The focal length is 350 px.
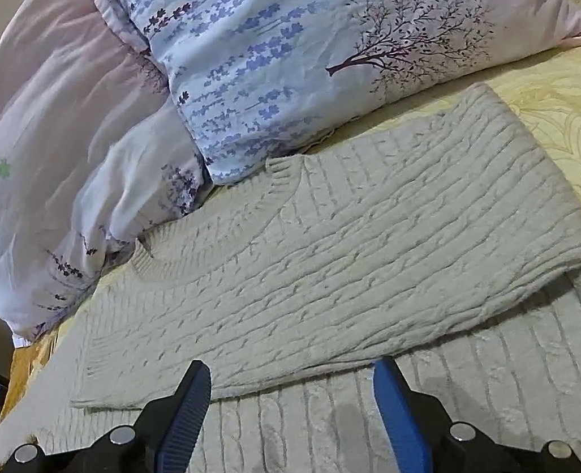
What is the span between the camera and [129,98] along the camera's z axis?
30.4 centimetres

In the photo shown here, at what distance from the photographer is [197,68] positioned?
10.35 inches

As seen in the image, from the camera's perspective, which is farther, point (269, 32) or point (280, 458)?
point (269, 32)

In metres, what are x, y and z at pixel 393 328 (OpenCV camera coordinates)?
(0.046, 0.040, 0.146)

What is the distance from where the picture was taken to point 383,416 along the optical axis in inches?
3.89

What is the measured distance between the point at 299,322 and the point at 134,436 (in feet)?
0.405

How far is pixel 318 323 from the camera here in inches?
6.90

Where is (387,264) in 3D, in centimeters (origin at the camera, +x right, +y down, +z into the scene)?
(5.0, 1.4, 17.4)

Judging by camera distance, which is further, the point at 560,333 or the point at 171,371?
the point at 171,371

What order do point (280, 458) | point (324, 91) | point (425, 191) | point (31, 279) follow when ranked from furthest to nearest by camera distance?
point (31, 279)
point (324, 91)
point (425, 191)
point (280, 458)

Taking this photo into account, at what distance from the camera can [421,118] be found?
0.224 m

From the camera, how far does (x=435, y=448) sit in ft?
0.211

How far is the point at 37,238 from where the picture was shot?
1.129 feet

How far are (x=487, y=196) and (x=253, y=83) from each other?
193mm

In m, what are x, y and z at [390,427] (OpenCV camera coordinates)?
(0.031, 0.057, 0.090)

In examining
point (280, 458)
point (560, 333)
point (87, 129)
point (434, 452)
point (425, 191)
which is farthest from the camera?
point (87, 129)

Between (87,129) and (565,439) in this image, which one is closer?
(565,439)

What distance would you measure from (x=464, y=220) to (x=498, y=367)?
7.2cm

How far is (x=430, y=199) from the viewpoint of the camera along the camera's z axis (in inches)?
7.15

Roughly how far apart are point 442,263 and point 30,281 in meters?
0.474

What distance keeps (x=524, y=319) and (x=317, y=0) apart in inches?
9.32

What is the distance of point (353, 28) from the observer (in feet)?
0.712

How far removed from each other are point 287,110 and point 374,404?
21.8 cm
